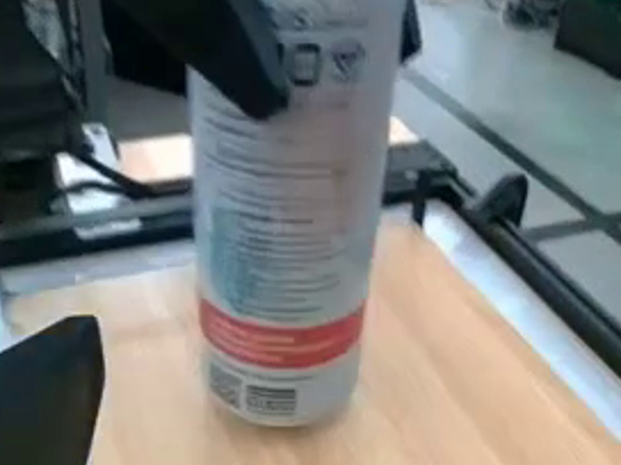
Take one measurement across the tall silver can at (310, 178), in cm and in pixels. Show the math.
Real size ≈ 5.4 cm
Opposite edges: (196, 162), (381, 188)
Size in pixels = √((381 - 196)² + (188 - 162)²) = 187 px
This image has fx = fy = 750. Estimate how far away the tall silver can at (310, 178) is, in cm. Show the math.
Distance = focal length · real size / size in pixels = 750 · 5.4 / 187 = 21.7 cm
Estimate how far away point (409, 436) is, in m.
0.264
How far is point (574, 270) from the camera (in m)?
2.005
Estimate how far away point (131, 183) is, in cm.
61.4
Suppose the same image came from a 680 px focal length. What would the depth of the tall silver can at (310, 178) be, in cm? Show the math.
Distance = focal length · real size / size in pixels = 680 · 5.4 / 187 = 19.6 cm
